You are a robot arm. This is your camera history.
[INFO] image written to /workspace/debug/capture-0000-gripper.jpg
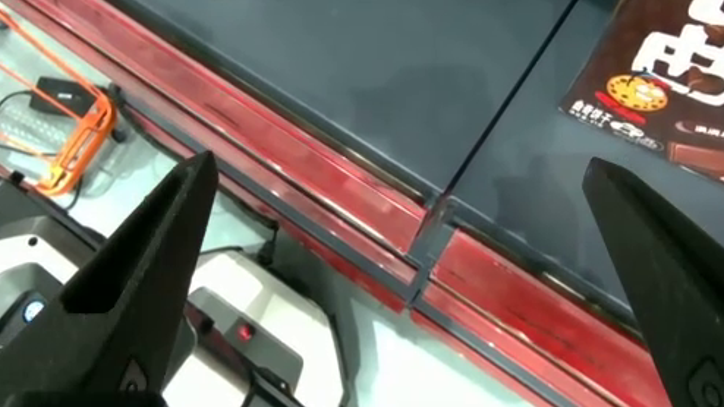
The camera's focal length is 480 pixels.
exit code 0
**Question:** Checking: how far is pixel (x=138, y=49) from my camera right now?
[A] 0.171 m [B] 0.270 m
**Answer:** B

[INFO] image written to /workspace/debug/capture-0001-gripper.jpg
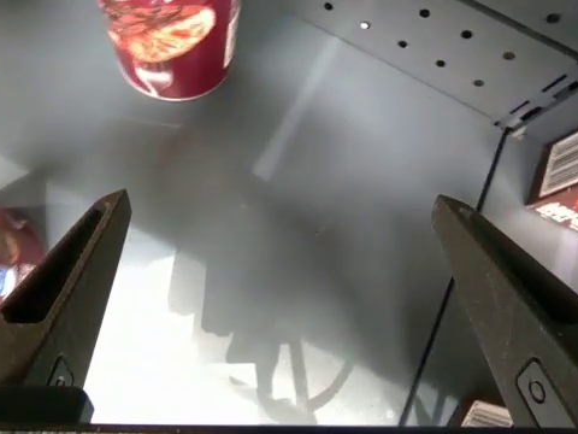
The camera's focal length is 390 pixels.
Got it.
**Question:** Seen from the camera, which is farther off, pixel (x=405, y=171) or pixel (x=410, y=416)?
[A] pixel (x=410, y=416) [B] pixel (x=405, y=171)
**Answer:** B

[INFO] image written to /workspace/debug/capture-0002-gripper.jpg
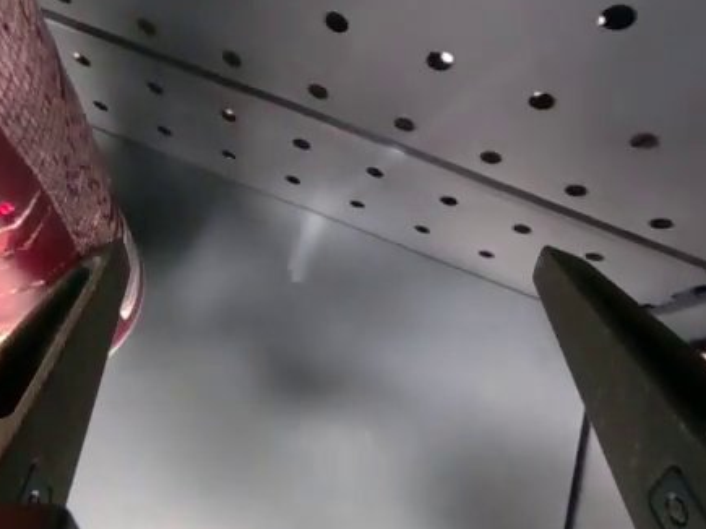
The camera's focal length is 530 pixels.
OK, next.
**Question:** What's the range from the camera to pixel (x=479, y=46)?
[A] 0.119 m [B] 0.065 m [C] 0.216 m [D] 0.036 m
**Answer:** A

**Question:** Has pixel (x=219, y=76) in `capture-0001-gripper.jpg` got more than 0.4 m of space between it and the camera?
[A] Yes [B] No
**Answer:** B

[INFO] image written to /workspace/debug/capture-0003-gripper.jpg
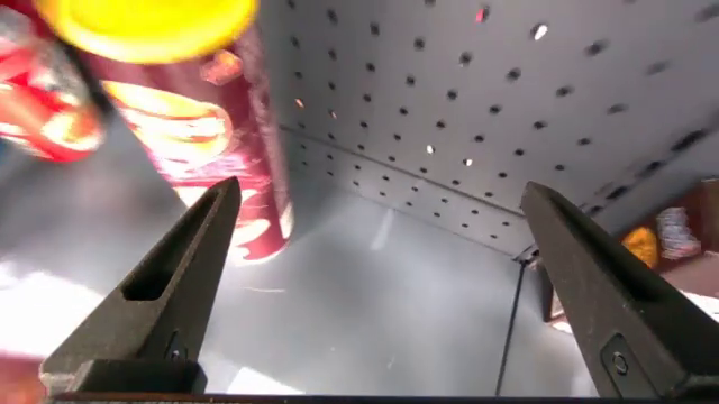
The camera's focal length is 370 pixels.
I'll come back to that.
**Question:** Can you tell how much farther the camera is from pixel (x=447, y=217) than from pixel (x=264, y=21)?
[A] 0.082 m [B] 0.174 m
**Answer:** A

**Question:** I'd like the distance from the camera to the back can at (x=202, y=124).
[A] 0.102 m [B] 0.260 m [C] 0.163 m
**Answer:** C

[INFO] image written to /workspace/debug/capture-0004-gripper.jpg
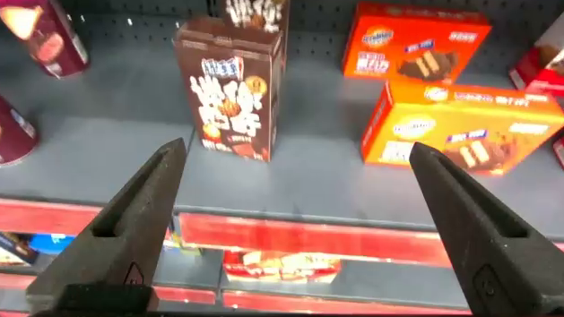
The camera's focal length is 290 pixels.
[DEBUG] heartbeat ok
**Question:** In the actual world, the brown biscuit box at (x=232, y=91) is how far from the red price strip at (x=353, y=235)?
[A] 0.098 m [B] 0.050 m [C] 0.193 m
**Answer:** C

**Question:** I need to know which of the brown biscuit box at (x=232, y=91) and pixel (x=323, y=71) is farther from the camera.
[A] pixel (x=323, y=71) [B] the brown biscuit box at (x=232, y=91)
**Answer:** A

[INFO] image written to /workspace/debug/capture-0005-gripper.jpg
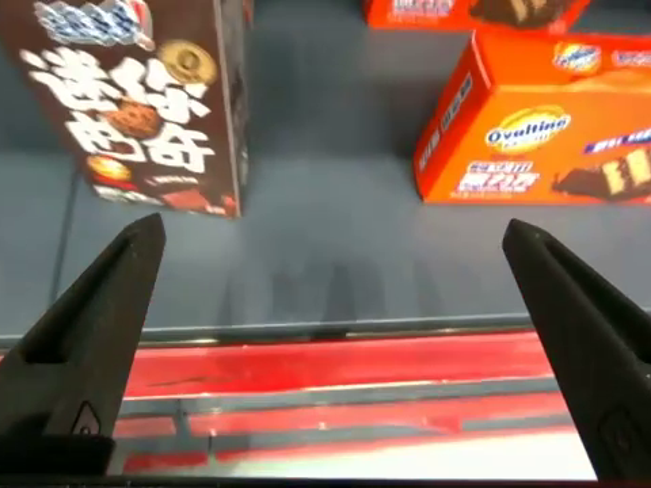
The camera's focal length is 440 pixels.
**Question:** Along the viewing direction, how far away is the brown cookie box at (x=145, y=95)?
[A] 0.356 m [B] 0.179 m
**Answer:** B

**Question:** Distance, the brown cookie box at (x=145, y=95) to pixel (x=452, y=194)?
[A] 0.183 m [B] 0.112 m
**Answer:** A

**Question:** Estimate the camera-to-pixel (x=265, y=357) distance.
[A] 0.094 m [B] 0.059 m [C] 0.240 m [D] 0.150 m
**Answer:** C

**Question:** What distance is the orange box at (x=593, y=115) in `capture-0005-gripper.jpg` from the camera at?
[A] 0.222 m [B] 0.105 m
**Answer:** A

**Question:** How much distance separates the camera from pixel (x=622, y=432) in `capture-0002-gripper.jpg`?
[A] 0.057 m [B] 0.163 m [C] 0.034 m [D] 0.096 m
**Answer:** D

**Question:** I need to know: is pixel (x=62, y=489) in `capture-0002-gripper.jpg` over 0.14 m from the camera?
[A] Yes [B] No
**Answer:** B

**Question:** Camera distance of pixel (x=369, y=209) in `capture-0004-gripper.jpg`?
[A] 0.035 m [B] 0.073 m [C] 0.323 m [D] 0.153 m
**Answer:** C

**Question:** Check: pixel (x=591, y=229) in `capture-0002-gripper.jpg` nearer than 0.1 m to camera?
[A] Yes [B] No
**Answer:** B

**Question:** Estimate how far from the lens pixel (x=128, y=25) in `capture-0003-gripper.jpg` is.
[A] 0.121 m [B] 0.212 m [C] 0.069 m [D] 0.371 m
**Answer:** A

